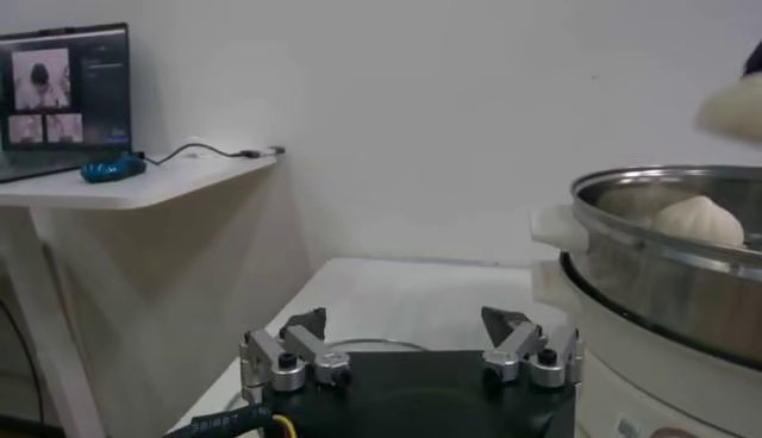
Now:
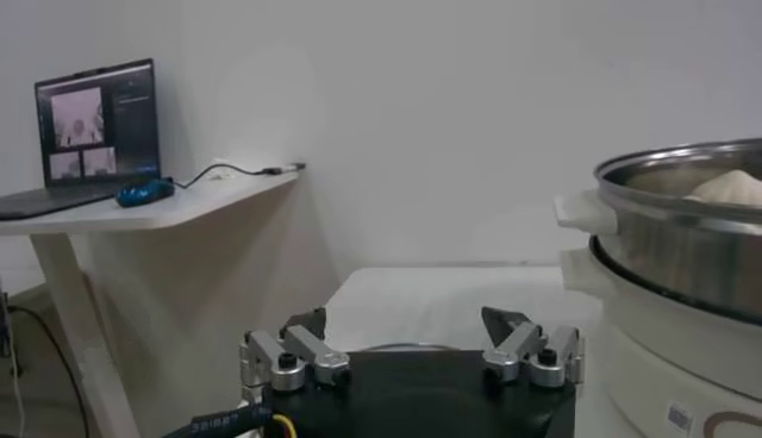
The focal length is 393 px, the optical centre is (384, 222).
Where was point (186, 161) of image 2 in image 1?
[159, 134]
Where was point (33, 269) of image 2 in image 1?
out of view
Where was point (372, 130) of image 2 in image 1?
[355, 120]
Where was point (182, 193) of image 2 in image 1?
[155, 170]
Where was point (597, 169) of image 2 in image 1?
[573, 185]
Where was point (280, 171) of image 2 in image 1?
[258, 155]
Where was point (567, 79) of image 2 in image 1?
[552, 86]
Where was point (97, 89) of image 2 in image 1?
[64, 50]
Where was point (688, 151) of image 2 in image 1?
[660, 172]
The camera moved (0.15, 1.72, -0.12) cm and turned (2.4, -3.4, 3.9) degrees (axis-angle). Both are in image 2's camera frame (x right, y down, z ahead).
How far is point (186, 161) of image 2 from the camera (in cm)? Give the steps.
Same point in image 1: (159, 134)
Lens distortion: small
Without the rotation = (159, 134) rotated by (-2.4, 3.4, -3.9) degrees = (186, 168)
Parallax in y = 168 − 161 = 7 px, too small to triangulate
Estimated depth ≈ 86.5 cm
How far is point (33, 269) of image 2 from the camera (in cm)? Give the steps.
Same point in image 1: out of view, so can't triangulate
Estimated depth ≈ 113.1 cm
